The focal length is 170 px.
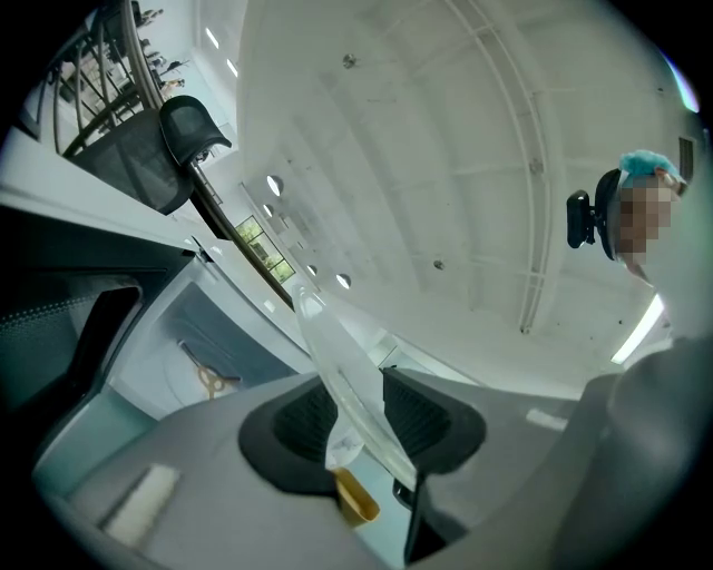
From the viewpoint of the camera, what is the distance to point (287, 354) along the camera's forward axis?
191 millimetres

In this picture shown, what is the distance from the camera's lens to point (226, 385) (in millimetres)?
261

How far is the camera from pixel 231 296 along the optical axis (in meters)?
0.145

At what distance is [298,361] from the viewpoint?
20.0cm

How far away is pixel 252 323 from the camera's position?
162 millimetres

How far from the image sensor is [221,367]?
11.24 inches

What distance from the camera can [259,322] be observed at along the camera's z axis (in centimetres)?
16.5

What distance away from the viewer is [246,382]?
324 millimetres
